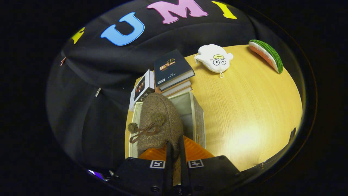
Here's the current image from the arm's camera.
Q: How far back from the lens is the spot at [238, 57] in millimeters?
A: 366
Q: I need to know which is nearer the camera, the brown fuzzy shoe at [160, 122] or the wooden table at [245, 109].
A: brown fuzzy shoe
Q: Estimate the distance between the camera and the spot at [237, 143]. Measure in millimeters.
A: 226
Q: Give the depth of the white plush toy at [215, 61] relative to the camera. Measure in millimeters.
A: 328
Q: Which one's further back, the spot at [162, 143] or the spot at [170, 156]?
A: spot at [162, 143]
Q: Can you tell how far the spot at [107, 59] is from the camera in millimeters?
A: 490
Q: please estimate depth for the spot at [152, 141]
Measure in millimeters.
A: 107
